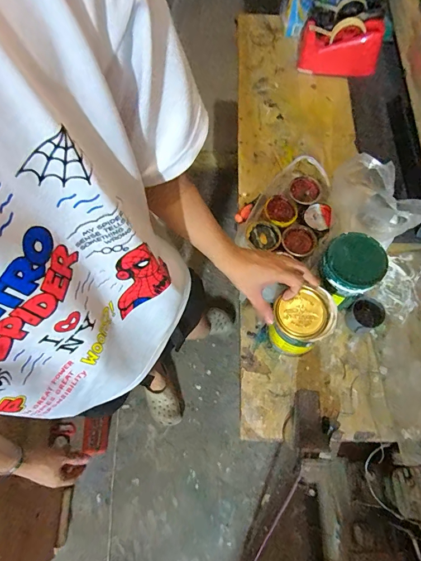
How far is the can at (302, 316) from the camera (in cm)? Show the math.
Opposite edges: (302, 286), (302, 355)
Actual span ≈ 12.9 cm
Apparent span = 355 − 286 = 69 px
Focal length ≈ 350 px
Depth = focal length × actual span ÷ apparent span = 350 × 12.9 ÷ 69 = 65.4 cm
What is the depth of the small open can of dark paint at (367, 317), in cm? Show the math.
Opposite edges: (345, 315), (385, 315)
Actual span ≈ 8.4 cm
Apparent span = 385 − 345 = 40 px
Depth = focal length × actual span ÷ apparent span = 350 × 8.4 ÷ 40 = 73.5 cm
